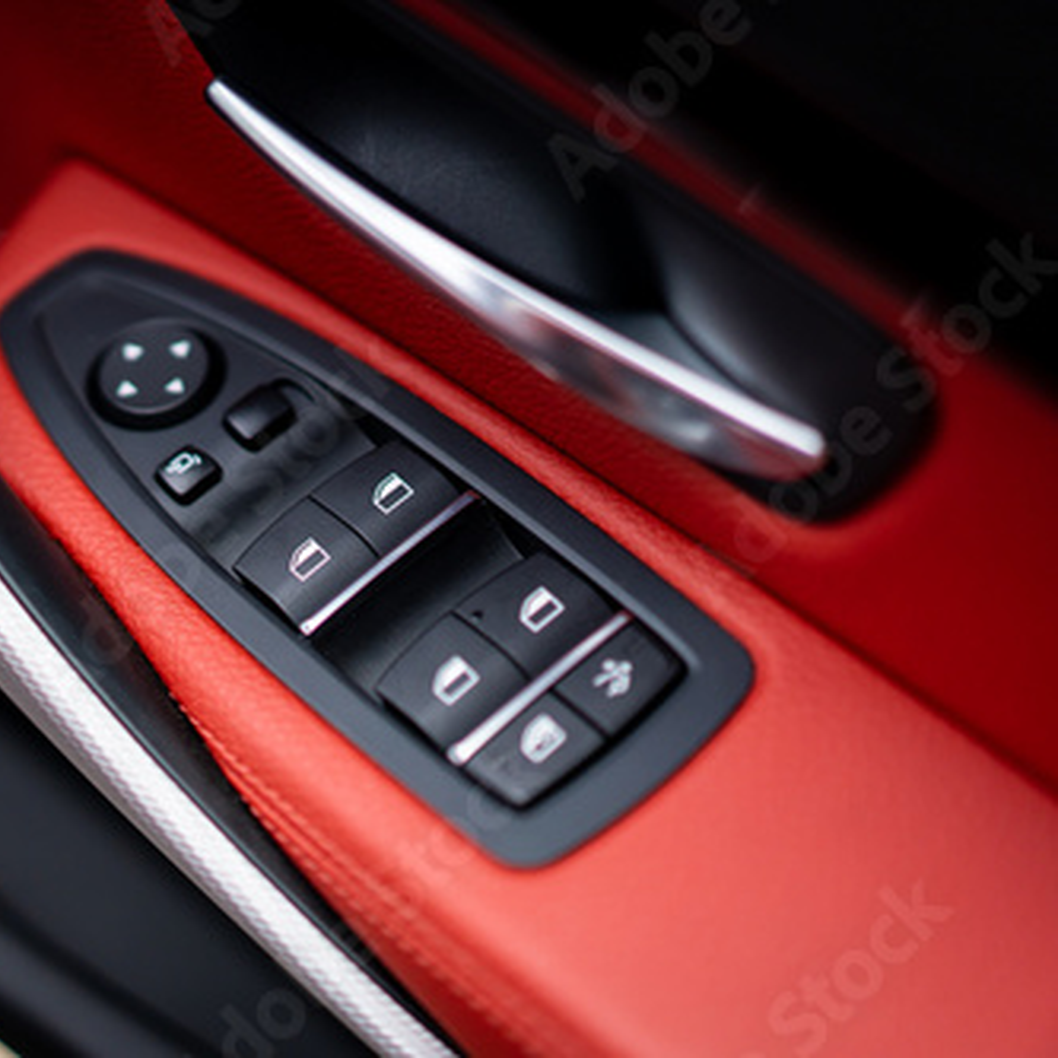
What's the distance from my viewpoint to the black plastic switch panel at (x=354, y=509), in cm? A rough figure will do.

The camera is 52 cm from the black plastic switch panel at (x=354, y=509).

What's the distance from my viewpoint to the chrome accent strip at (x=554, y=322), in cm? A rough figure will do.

The camera is 50 cm from the chrome accent strip at (x=554, y=322).

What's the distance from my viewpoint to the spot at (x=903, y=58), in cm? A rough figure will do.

The camera is 45 cm from the spot at (x=903, y=58).

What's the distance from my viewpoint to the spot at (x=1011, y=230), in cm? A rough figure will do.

The camera is 45 cm from the spot at (x=1011, y=230).

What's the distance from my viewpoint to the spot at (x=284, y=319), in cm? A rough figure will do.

The camera is 56 cm from the spot at (x=284, y=319).

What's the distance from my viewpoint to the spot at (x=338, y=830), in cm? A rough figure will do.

The camera is 50 cm from the spot at (x=338, y=830).

